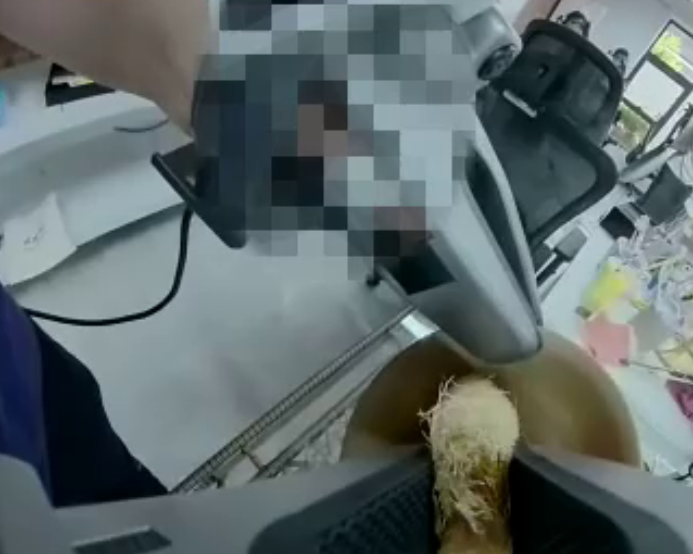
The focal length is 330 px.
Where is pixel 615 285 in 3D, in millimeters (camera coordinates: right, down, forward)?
(489, 17, 468)

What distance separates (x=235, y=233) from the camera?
15.8 centimetres

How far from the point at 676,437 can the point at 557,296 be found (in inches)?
14.72

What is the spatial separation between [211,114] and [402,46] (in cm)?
6.4

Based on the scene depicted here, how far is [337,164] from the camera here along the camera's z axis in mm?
106

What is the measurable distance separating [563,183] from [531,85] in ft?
0.76

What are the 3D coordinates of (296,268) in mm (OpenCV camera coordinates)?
(-207, -35, 1430)

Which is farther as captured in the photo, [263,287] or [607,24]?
[607,24]

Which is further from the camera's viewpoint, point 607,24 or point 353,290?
point 607,24

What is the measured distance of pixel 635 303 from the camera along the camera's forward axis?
52.1 centimetres

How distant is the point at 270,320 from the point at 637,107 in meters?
5.00

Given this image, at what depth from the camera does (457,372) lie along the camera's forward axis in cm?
13.4

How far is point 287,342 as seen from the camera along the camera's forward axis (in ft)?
4.03

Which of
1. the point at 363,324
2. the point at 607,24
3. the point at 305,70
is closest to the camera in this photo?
the point at 305,70

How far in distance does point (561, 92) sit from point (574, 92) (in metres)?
0.03

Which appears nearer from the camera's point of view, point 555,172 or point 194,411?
point 555,172

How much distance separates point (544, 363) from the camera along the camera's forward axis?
120 mm

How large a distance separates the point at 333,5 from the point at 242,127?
47 mm

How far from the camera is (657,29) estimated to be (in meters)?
2.34

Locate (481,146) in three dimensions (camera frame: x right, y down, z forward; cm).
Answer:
(5.5, -5.8, 13.0)

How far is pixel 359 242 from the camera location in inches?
4.71

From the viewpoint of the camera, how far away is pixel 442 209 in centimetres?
10.4

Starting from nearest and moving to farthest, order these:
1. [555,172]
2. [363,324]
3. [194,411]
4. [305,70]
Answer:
[305,70]
[555,172]
[194,411]
[363,324]
